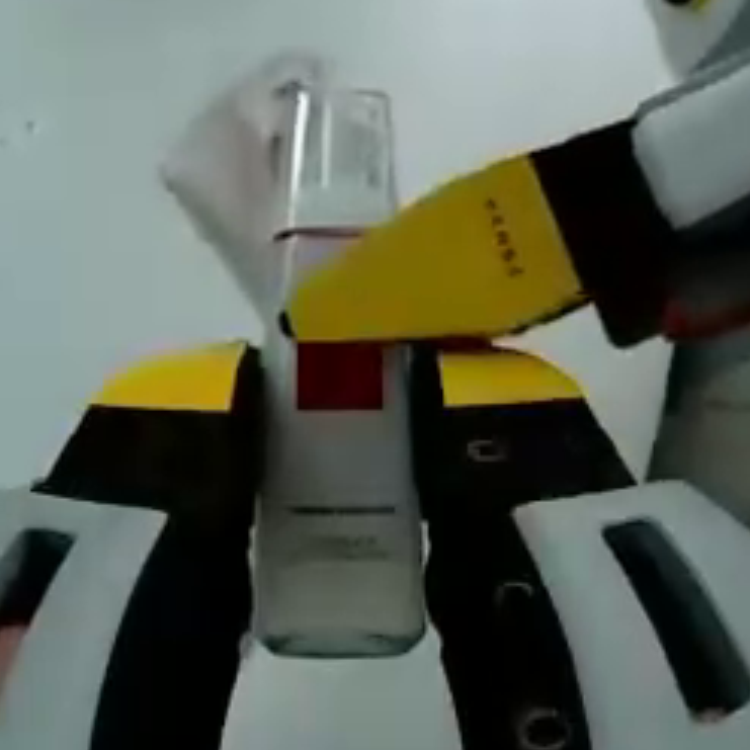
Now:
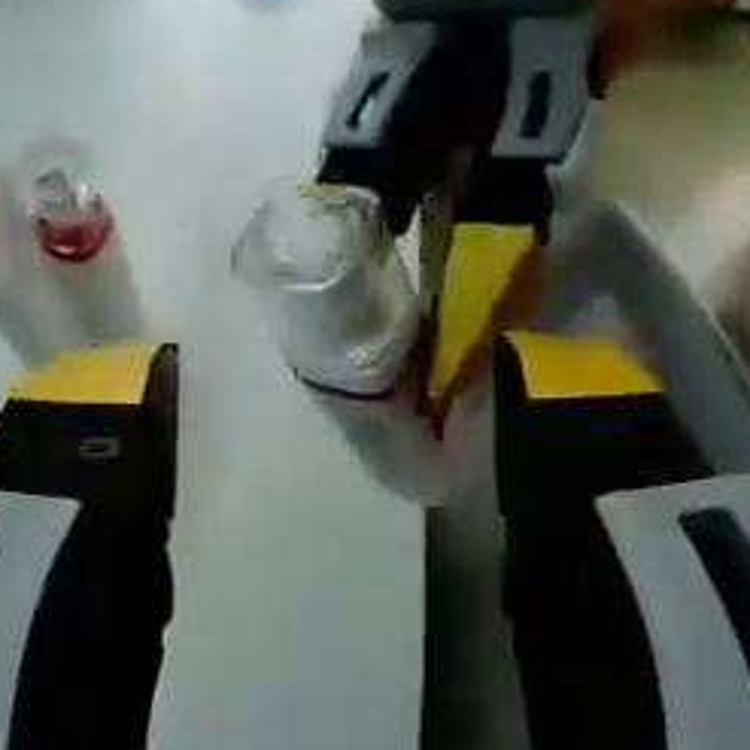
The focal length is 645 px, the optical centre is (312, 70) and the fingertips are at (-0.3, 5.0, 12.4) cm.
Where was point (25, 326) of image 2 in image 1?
[249, 252]
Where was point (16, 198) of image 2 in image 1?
[244, 117]
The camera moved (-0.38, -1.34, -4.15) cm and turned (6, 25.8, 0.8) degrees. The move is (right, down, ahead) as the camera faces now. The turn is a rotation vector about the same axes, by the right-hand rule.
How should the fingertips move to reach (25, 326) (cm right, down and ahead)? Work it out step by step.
In image 1: (249, 252)
Lens distortion: too large to triangulate
Depth by eye ≈ 25.9 cm
Right of the camera ≈ -13.2 cm
Down from the camera ≈ 11.8 cm
From the fingertips = (right, down, depth) − fingertips = (-13.2, 11.8, 25.9) − (-0.3, 5.0, 12.4) = (-12.9, 6.8, 13.5) cm
Between the fingers? no
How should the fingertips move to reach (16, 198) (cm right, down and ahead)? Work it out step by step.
In image 1: (244, 117)
Lens distortion: too large to triangulate
Depth by eye ≈ 26.8 cm
Right of the camera ≈ -13.5 cm
Down from the camera ≈ 5.9 cm
From the fingertips = (right, down, depth) − fingertips = (-13.5, 5.9, 26.8) − (-0.3, 5.0, 12.4) = (-13.2, 0.9, 14.4) cm
Between the fingers? no
